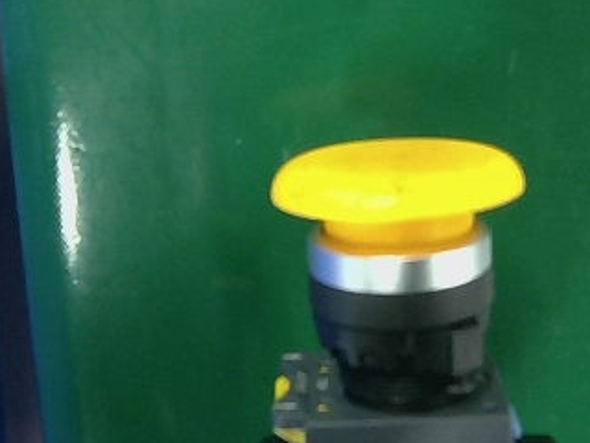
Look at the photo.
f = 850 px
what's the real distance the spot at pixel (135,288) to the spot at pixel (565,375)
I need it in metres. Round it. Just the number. 0.10
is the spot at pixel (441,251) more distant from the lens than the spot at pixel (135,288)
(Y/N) N
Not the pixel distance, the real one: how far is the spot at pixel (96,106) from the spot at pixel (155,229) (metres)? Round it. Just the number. 0.03
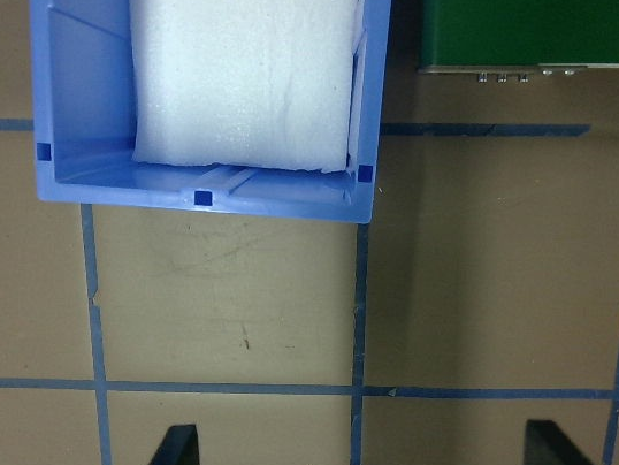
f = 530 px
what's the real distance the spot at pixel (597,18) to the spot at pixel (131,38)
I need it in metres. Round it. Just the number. 0.33
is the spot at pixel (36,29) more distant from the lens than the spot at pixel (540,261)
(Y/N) N
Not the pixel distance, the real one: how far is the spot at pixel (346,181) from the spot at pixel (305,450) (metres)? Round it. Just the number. 0.28
